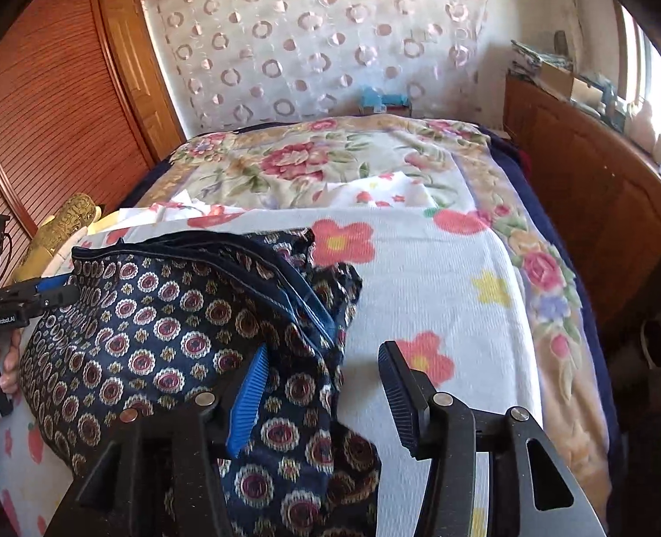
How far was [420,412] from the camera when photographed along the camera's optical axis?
0.070m

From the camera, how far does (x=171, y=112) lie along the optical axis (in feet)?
5.329

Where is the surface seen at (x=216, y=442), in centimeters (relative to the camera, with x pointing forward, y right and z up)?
(6.0, -3.1, -4.8)

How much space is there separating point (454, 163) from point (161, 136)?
1.926 m

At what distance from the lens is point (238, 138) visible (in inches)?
45.28

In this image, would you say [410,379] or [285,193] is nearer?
[410,379]

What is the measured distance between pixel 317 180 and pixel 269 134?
523 mm

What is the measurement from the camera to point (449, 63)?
1255 millimetres

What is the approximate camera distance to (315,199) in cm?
73.9

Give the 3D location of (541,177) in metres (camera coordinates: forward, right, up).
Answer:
(1.099, 1.130, 0.504)

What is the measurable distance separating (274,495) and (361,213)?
0.619 feet

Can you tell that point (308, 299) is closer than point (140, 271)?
Yes

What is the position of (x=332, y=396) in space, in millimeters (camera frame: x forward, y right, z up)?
(115, 1, -58)

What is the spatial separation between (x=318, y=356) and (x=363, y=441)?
4.4 centimetres

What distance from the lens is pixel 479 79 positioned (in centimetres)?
128.2

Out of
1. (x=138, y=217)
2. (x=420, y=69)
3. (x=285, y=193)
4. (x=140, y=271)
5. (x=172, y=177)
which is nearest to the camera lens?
(x=140, y=271)

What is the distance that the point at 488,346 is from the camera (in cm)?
13.0

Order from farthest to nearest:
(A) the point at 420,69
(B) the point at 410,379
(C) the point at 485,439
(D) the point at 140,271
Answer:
1. (A) the point at 420,69
2. (D) the point at 140,271
3. (B) the point at 410,379
4. (C) the point at 485,439

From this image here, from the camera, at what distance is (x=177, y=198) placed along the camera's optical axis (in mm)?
667

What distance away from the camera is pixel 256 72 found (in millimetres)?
1491

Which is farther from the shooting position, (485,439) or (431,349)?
(431,349)

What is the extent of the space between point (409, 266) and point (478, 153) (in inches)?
36.93

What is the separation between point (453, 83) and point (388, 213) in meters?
1.794
